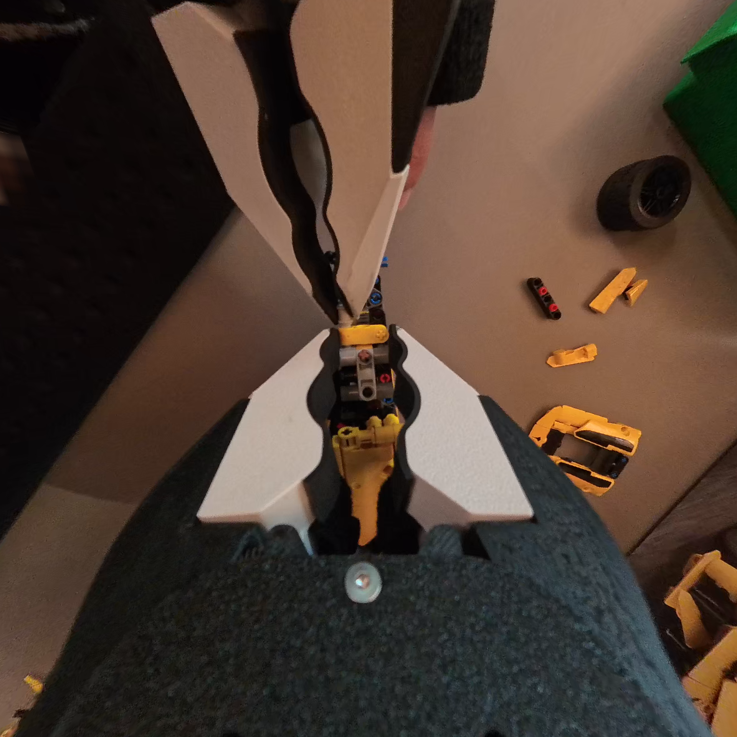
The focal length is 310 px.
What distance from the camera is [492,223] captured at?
22.6 centimetres

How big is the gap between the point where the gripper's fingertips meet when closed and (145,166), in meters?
0.168

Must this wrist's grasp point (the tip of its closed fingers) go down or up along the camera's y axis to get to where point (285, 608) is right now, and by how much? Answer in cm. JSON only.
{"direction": "down", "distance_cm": 5.1}

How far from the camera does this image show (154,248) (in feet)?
0.642

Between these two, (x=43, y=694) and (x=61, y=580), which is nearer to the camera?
(x=43, y=694)

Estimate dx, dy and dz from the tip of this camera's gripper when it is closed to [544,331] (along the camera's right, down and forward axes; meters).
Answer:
(0.145, -0.015, 0.101)

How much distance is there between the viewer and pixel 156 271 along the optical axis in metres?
0.202

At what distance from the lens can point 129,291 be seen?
0.664ft

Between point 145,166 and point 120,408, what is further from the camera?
point 120,408

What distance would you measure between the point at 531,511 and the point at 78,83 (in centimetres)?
28.3

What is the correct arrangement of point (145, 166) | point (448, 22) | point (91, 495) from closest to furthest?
point (448, 22) → point (145, 166) → point (91, 495)

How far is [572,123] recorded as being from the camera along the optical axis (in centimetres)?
21.1

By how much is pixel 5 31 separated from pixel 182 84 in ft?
0.707

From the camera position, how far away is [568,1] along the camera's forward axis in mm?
191

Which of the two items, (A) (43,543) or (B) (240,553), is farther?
(A) (43,543)

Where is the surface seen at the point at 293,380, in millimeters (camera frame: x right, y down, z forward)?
(-25, 4, 102)

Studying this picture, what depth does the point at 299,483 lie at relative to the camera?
0.069 meters

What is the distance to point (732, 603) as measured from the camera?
256 millimetres

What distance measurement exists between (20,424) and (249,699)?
292mm

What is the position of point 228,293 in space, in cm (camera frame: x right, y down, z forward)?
(-10.1, -5.4, 22.4)

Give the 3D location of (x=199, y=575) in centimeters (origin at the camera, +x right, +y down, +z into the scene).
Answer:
(-2.9, 3.6, 5.4)

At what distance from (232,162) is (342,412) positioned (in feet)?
0.342

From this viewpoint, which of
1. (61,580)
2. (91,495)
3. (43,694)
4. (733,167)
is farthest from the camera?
(61,580)

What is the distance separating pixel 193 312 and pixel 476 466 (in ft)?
0.739

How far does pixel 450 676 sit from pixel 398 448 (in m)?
0.043

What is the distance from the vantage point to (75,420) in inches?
9.12

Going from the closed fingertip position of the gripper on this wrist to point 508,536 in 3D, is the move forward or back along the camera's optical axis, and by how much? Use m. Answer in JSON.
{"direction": "back", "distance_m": 0.093}
